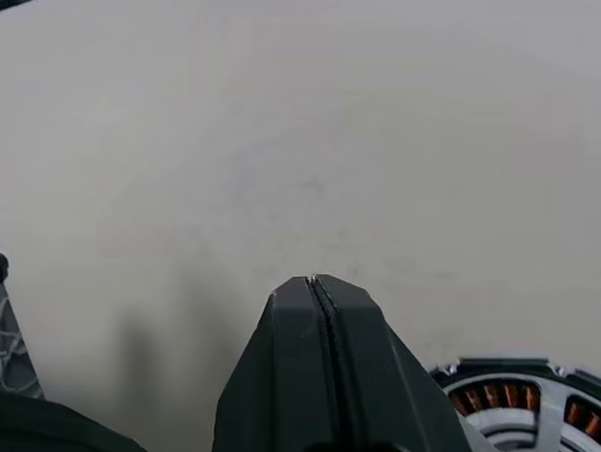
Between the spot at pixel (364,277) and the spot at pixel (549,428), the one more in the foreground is the spot at pixel (549,428).
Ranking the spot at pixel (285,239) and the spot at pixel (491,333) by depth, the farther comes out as the spot at pixel (285,239).
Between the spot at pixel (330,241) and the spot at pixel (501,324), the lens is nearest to the spot at pixel (501,324).
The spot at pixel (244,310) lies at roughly 208 mm from the camera.
